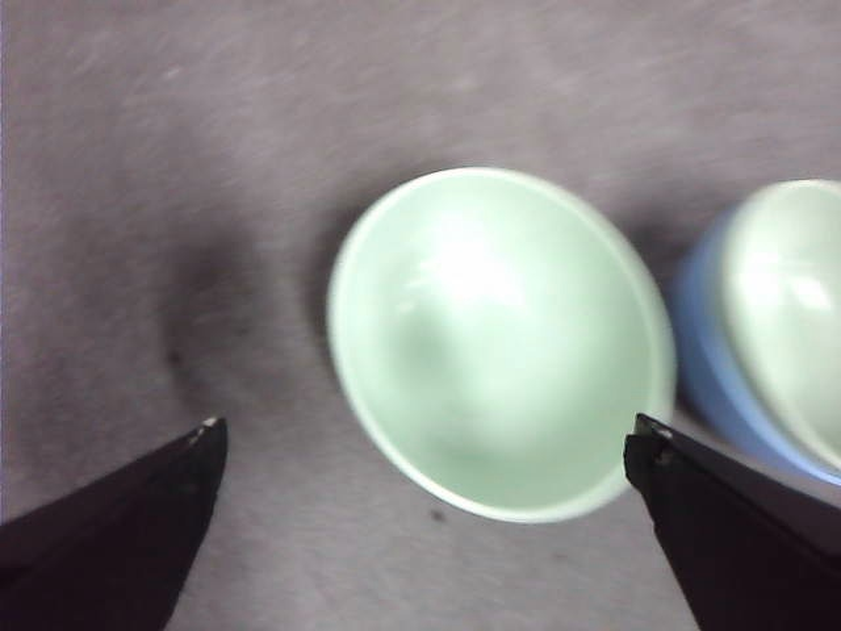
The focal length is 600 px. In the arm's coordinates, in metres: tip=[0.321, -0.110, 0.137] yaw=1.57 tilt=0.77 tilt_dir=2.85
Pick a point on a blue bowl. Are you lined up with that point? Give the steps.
Blue bowl: pixel (714, 381)
Going straight down, the gripper lands at: (346, 491)
Error right in the image ≈ 0.158 m
Error up in the image ≈ 0.047 m
Image right, in the arm's axes = (cos(yaw), sin(yaw)) = (cos(1.57), sin(1.57)) = (0.001, 1.000)
Image up, in the arm's axes = (-sin(yaw), cos(yaw)) = (-1.000, 0.001)
Move = error right × image right + error up × image up = 0.158 × (0.001, 1.000) + 0.047 × (-1.000, 0.001) = (-0.047, 0.158) m
New position = tip + move = (0.321, -0.110) + (-0.047, 0.158) = (0.274, 0.048) m
Distance to move = √((-0.047)² + 0.158²) = 0.165 m
Lined up (within 0.02 m)? 0.165 ≥ 0.02, so no
